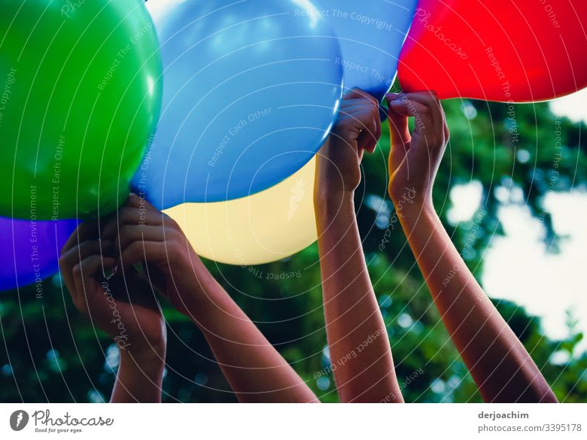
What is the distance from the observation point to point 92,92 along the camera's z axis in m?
0.79

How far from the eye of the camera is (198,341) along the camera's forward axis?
186 centimetres

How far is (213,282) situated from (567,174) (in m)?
1.70

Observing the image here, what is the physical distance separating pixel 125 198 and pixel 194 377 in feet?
3.61

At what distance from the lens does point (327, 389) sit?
1.92 metres

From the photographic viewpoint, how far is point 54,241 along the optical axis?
903 millimetres

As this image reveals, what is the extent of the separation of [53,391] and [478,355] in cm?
148

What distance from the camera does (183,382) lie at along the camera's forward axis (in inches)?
79.6

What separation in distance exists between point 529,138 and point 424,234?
1.32 m

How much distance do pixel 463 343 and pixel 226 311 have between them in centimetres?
37

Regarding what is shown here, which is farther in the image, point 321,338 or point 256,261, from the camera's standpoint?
point 321,338

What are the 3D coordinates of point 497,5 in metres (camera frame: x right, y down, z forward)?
(0.31, -0.32, 0.97)

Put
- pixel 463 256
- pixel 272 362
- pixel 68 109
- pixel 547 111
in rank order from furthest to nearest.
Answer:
pixel 547 111
pixel 463 256
pixel 272 362
pixel 68 109

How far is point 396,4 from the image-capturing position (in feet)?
3.14

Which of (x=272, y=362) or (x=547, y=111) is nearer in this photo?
(x=272, y=362)

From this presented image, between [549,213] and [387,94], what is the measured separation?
36.2 inches

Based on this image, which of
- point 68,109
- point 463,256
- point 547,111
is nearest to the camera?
point 68,109

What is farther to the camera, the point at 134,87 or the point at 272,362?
the point at 272,362

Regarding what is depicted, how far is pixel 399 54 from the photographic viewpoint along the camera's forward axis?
996mm

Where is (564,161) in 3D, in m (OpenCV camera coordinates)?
(0.94, -0.20, 2.25)

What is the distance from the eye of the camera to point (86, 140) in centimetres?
79

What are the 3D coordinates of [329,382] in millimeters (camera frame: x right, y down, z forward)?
(108, 479, 1908)

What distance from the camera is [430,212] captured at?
1.05 m
